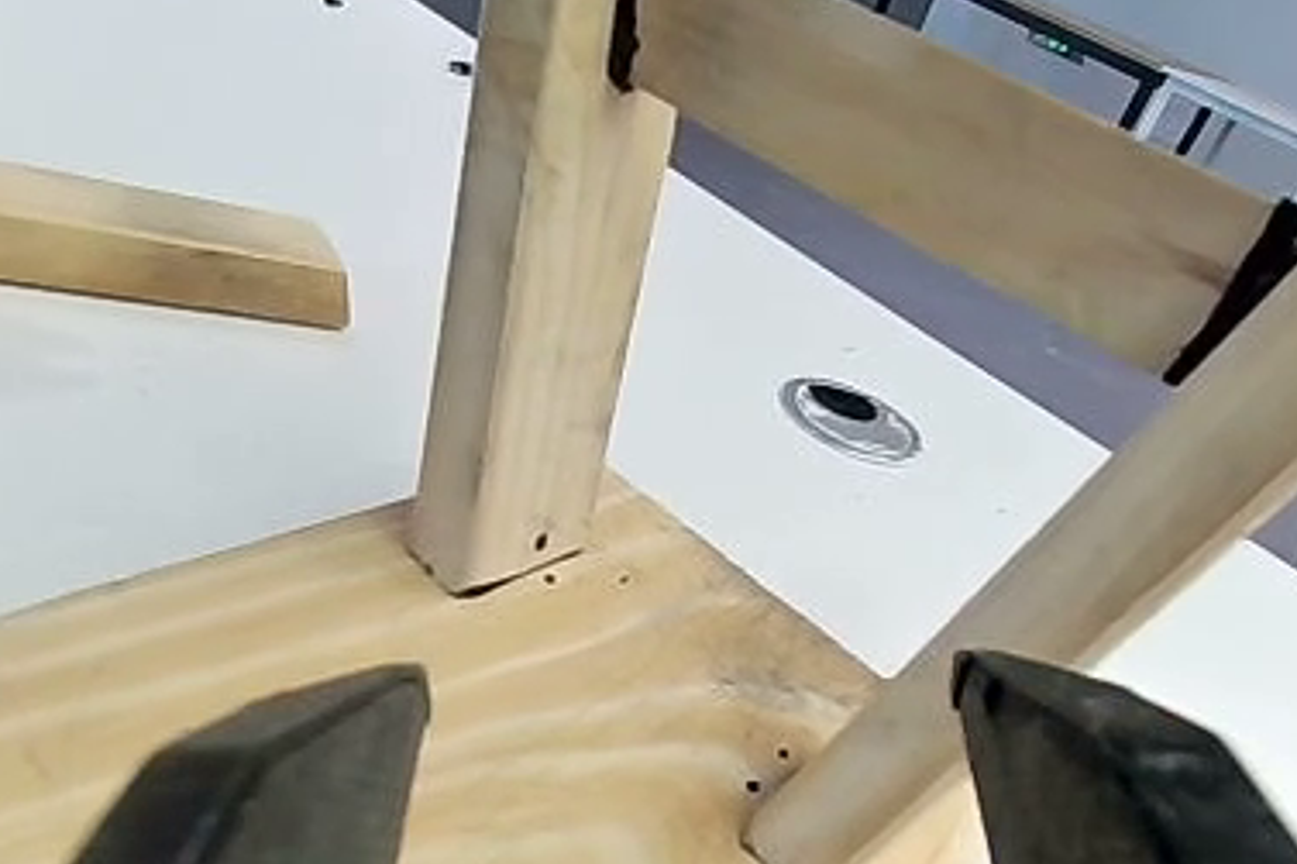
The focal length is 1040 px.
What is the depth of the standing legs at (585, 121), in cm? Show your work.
Real span ≈ 3.4 cm
Endpoints: (474, 103), (671, 135)
Apparent span = √((671 - 474)² + (135 - 103)²) = 200 px
Distance = focal length · real span / apparent span = 1040 · 3.4 / 200 = 17.7 cm
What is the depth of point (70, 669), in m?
0.173
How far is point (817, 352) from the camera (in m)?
0.413
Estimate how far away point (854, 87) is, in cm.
15.1
